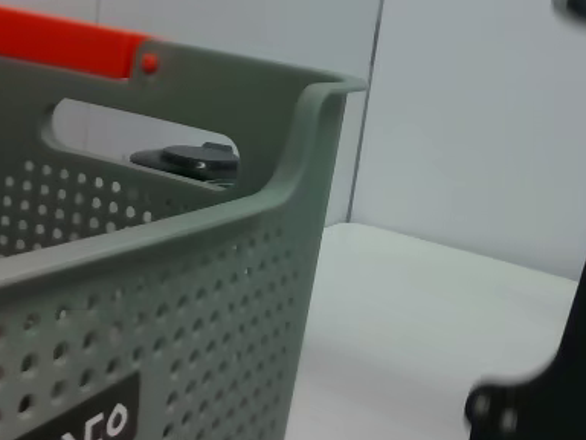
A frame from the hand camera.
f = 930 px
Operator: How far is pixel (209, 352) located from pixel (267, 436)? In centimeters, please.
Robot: Roughly 8 centimeters.
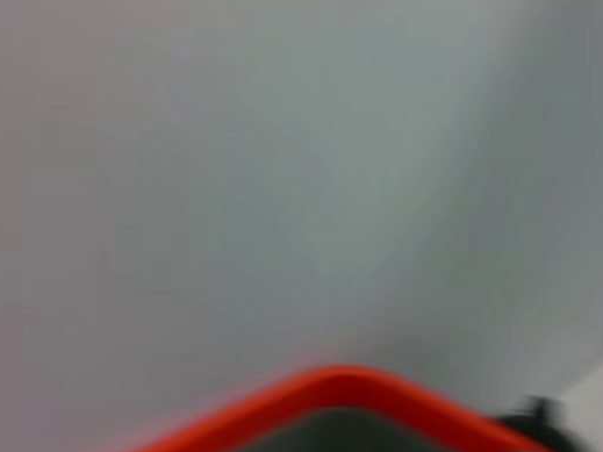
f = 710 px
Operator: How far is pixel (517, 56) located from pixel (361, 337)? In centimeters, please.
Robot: Roughly 20 centimeters.
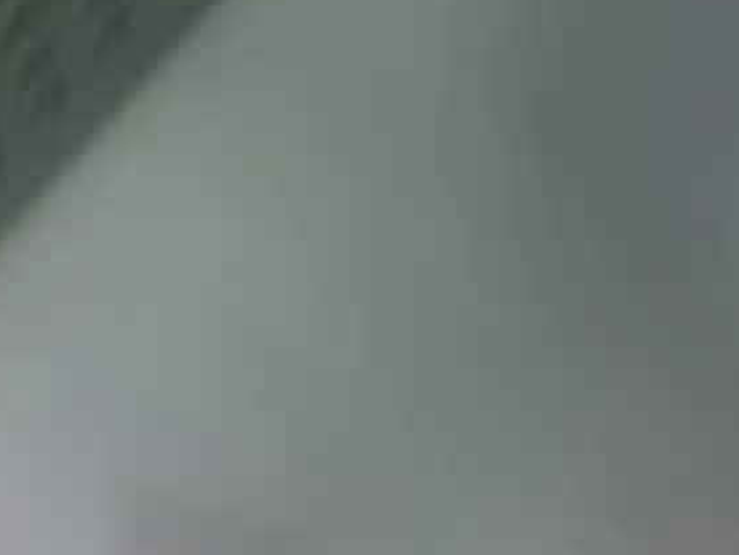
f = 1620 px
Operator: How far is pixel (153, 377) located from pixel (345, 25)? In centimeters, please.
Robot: Roughly 5 centimeters.
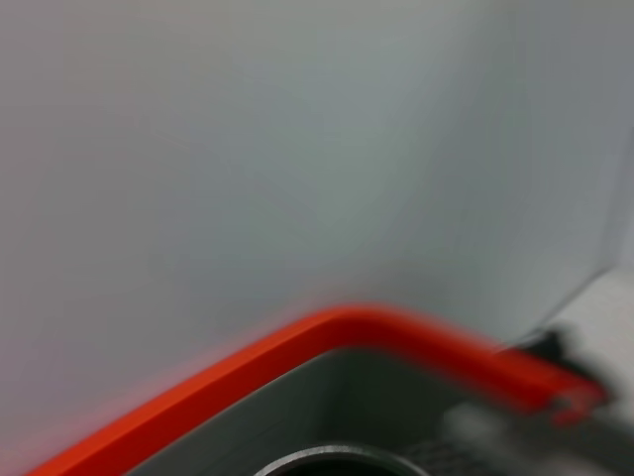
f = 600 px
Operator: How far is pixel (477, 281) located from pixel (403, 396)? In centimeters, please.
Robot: Roughly 14 centimeters.
